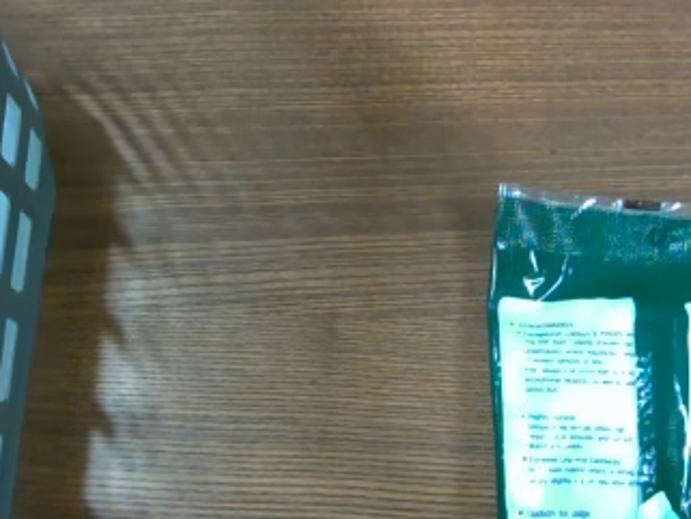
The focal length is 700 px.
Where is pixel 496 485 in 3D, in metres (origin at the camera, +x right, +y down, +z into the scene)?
(0.057, 0.086, 0.267)

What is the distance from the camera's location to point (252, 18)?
1.043 ft

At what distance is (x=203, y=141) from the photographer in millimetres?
302

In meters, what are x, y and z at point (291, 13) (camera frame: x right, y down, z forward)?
(-0.025, -0.113, 0.318)

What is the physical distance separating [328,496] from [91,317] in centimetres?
11.8

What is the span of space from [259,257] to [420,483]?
4.31 inches

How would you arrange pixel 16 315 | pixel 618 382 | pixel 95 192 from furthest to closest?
pixel 95 192 → pixel 618 382 → pixel 16 315

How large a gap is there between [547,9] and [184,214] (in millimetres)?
190

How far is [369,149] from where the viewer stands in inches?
11.88

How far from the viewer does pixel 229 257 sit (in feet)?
0.950

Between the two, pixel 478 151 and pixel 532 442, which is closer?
pixel 532 442

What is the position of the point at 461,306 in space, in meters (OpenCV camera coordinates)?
(0.047, 0.019, 0.285)

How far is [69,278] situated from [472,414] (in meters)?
0.172

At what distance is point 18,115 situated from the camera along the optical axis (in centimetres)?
23.5

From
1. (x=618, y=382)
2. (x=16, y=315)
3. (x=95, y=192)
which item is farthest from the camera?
(x=95, y=192)

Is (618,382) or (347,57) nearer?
(618,382)

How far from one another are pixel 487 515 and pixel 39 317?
0.193 m

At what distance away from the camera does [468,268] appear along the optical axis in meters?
0.289

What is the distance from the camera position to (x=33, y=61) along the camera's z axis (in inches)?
12.31

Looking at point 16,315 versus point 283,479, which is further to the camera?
point 283,479

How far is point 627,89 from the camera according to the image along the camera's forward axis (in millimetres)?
309

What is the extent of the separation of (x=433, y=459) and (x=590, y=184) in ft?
0.436

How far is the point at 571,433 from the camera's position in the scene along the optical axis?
0.848 feet
